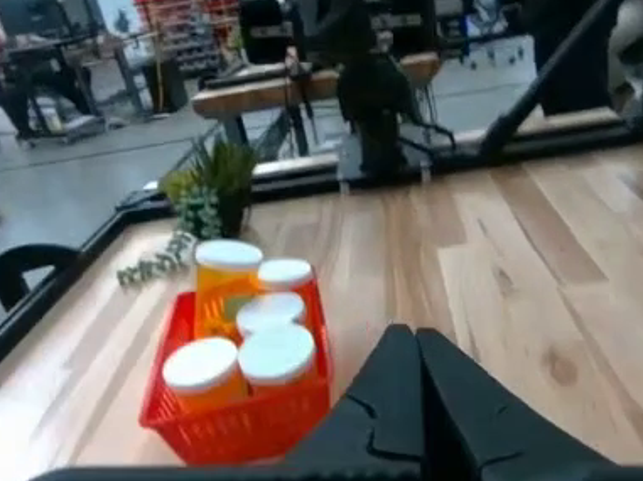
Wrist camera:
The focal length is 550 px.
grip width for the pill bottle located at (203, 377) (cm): 4.0
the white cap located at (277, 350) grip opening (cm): 4.4
